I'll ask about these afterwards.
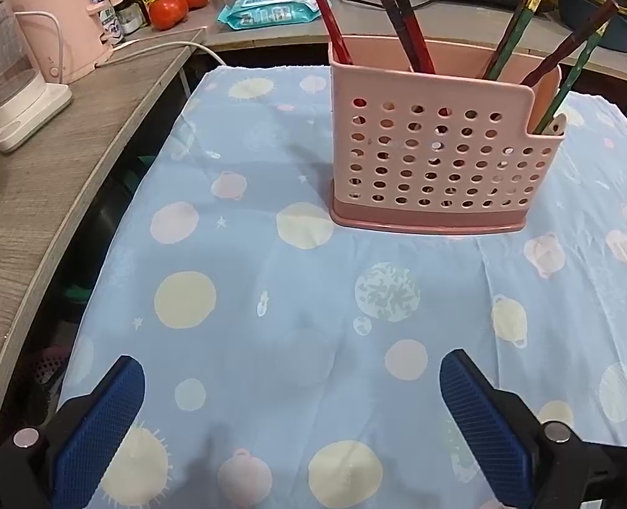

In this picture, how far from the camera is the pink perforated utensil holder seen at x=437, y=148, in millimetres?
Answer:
256 mm
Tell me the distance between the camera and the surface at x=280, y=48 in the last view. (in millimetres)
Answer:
574 mm
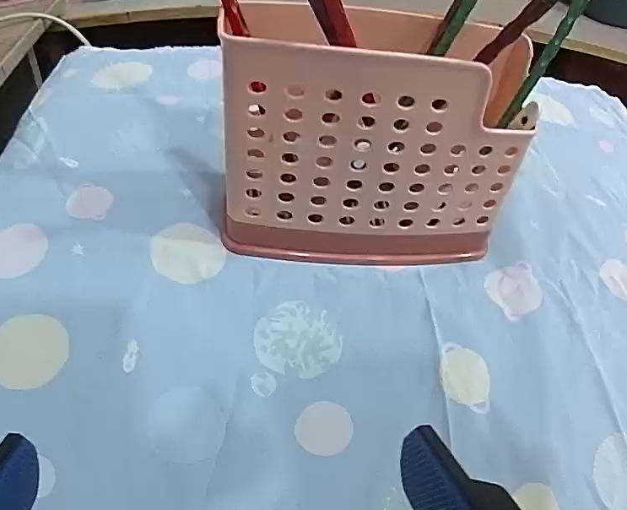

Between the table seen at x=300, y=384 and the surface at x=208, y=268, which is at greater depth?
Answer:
The surface at x=208, y=268
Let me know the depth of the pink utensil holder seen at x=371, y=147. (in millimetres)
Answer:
278 mm
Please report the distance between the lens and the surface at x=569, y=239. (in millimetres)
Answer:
377 mm
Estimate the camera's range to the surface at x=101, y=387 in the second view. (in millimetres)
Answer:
260 mm
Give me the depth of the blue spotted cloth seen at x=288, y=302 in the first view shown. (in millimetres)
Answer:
287 mm
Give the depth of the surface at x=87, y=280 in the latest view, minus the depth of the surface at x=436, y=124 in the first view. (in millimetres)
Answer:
68 mm
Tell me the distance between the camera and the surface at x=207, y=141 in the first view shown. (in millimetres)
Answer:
405 mm
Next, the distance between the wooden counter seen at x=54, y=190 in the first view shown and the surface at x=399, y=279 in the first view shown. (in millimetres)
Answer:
351 mm
